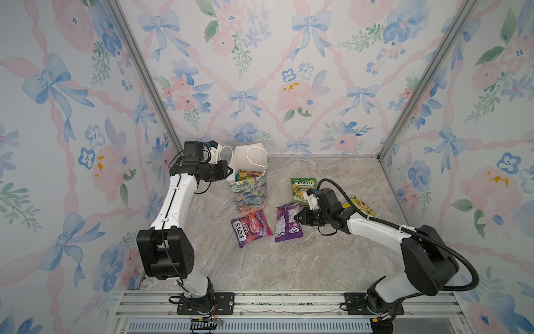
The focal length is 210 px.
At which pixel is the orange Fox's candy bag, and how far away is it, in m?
(240, 175), 0.981 m
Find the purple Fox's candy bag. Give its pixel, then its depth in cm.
(252, 226), 91.2 cm
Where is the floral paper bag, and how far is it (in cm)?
(247, 169), 100.6 cm
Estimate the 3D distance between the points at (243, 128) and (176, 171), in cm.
60.9
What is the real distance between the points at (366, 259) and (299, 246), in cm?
28.0
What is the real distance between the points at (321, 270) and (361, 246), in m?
0.213
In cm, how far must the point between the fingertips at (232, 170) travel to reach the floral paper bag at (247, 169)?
16.4
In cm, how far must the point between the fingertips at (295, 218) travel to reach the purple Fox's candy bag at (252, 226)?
19.2
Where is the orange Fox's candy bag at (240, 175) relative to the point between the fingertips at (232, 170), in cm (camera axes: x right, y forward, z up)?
1.8, 13.1, -1.9
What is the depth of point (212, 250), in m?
0.881
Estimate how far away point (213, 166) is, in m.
0.738
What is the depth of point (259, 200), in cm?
91.0
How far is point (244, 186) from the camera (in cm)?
82.3
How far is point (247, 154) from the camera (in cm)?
82.9
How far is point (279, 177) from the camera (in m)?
1.134
